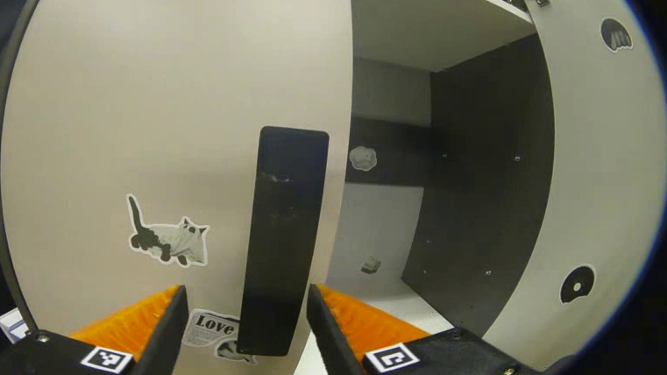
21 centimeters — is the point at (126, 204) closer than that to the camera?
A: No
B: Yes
B
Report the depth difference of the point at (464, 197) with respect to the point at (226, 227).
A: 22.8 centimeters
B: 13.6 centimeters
A
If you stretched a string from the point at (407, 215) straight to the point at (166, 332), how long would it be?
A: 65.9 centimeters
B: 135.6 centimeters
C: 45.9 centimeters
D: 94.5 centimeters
C
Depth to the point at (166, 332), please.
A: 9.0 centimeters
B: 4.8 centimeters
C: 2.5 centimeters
A
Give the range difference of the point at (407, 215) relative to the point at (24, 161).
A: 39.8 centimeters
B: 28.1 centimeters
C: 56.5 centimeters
A
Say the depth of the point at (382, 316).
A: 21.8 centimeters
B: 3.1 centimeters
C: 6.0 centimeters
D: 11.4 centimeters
D
